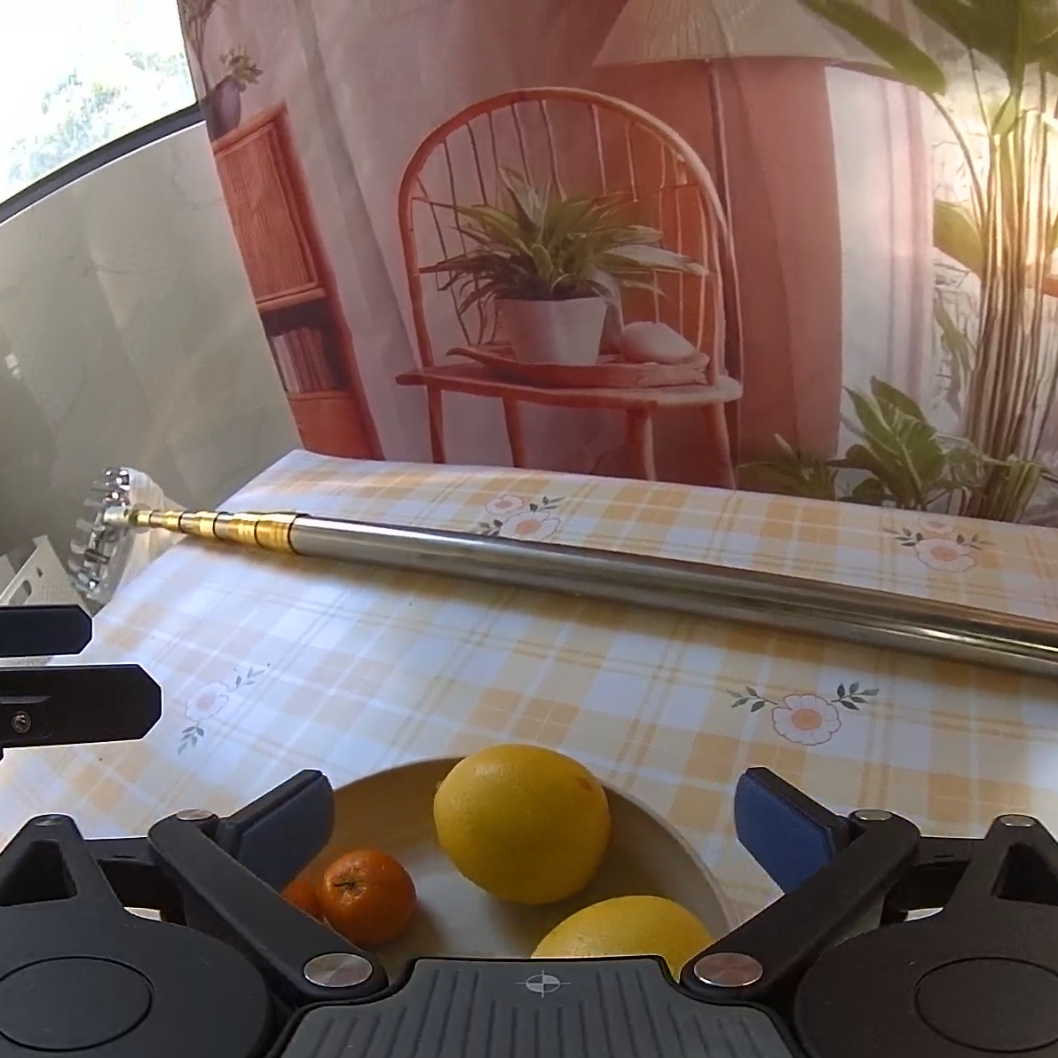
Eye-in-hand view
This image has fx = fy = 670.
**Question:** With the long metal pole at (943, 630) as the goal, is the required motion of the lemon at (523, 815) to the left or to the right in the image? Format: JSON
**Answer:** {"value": "right"}

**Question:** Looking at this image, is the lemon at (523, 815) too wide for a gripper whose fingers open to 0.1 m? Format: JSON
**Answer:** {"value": false}

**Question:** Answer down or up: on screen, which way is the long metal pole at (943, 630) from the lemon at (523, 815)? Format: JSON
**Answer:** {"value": "up"}

